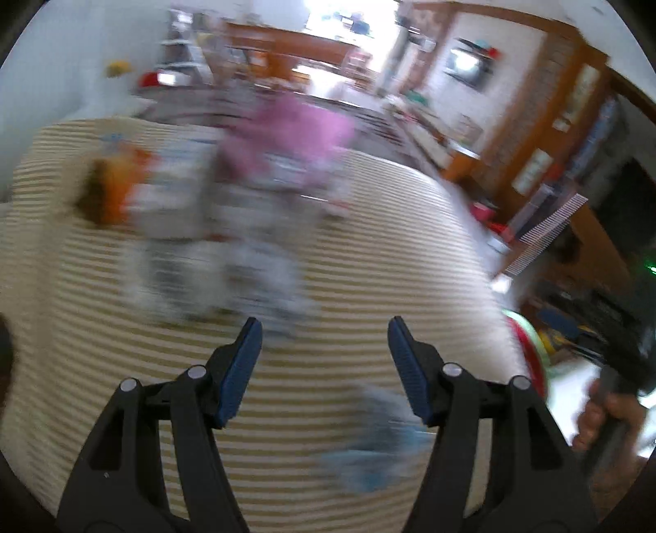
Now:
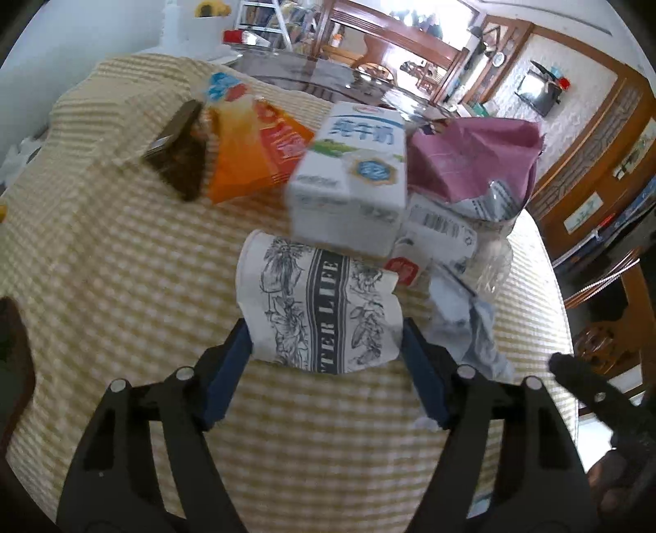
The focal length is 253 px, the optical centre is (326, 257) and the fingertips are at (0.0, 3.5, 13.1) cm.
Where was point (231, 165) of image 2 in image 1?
[117, 199]
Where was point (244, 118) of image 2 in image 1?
[125, 164]
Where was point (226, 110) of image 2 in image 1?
[115, 161]
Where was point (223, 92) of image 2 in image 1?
[114, 147]
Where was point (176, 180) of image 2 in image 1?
[90, 215]
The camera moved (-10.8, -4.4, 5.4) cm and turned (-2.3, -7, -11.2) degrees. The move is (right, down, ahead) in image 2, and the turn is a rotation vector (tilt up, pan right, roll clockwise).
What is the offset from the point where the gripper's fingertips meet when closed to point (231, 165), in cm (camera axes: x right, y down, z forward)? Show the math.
Same point in image 1: (117, 199)
Lens distortion: too large to triangulate
Depth ≈ 15.2 cm
Right of the camera ≈ -6.4 cm
Down from the camera ≈ -6.1 cm
From the fingertips = (right, down, depth) − fingertips = (-6.4, -6.1, 15.2) − (0.0, 3.5, 13.1) = (-6.4, -9.6, 2.1) cm
If I closed now, would that point be between the fingertips? no
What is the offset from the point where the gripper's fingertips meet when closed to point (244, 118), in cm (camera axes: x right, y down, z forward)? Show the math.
Same point in image 1: (125, 164)
Lens distortion: too large to triangulate
Depth ≈ 15.5 cm
Right of the camera ≈ -5.9 cm
Down from the camera ≈ -10.0 cm
From the fingertips = (right, down, depth) − fingertips = (-5.9, -10.0, 15.5) − (0.0, 3.5, 13.1) = (-5.9, -13.5, 2.4) cm
If I closed now, would that point be between the fingertips? no
